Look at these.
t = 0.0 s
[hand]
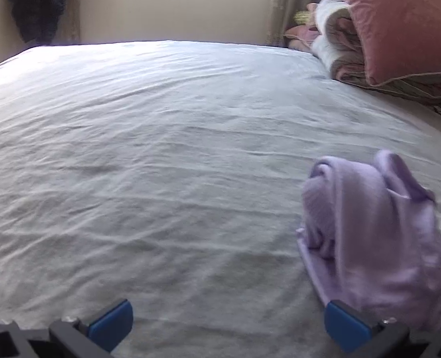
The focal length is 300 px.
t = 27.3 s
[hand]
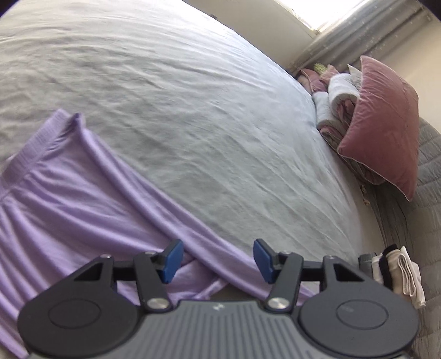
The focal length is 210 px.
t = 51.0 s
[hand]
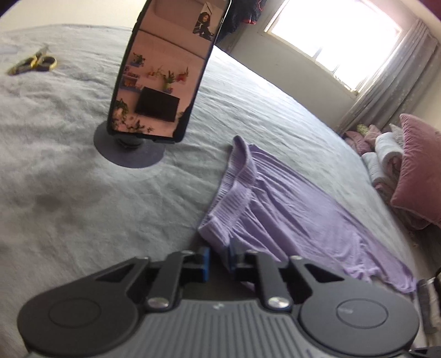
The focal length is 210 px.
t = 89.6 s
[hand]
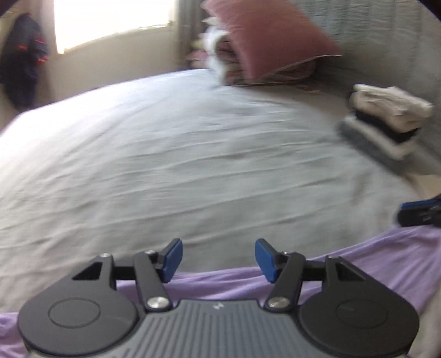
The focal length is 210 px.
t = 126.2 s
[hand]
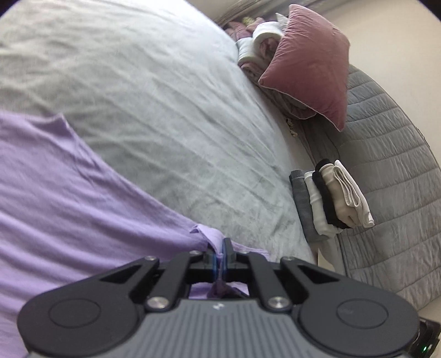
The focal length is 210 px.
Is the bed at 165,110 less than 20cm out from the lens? no
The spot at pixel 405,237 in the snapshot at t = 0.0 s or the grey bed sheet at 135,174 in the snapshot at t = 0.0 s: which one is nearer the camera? the spot at pixel 405,237 in the snapshot at t = 0.0 s
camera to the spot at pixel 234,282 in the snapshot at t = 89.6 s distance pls approximately 19.7cm
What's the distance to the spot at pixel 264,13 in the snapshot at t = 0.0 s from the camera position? approximately 217.0cm
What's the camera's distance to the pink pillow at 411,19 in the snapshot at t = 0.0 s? approximately 60.4cm
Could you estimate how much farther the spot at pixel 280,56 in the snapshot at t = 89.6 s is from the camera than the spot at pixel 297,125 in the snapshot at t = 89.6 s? approximately 14.3cm
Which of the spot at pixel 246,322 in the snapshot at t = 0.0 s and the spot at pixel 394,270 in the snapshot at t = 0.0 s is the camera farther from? the spot at pixel 246,322 in the snapshot at t = 0.0 s
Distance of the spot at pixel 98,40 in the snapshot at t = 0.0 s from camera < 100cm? no
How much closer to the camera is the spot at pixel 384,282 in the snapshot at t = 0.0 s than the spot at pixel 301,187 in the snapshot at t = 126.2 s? 38.7cm
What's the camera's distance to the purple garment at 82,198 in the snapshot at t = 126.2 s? approximately 13.5cm
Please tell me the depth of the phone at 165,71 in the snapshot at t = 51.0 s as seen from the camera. approximately 15.0cm
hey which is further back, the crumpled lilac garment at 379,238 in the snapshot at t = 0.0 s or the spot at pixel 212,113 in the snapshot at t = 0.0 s the spot at pixel 212,113 in the snapshot at t = 0.0 s
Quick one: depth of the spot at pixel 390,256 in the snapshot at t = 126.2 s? approximately 55.5cm
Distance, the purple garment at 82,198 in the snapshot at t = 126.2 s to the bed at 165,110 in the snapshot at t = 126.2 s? approximately 18.5cm
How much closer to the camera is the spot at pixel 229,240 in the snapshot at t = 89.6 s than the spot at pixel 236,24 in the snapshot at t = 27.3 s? 145.7cm
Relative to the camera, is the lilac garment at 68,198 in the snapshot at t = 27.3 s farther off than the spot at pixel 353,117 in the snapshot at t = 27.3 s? no
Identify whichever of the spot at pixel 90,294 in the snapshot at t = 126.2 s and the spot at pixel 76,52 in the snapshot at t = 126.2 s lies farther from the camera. the spot at pixel 76,52 in the snapshot at t = 126.2 s
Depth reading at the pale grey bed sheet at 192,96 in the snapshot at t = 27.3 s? approximately 36.6cm
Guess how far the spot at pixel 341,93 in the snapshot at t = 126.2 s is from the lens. approximately 69.3cm
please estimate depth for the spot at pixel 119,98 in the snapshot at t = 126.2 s approximately 20.9cm
